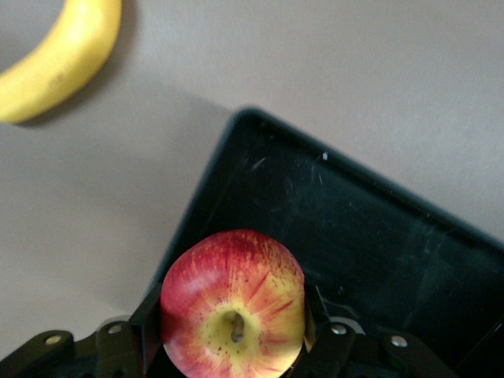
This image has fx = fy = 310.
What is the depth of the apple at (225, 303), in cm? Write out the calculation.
True size ~ 6.4 cm
Opposite edges: (161, 303), (303, 303)
Apparent size = 303 - 161 = 142 px
Distance = focal length * true size / apparent size = 310 * 6.4 / 142 = 14.0 cm
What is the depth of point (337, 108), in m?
0.270
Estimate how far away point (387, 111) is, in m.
0.266
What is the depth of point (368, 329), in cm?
31.5
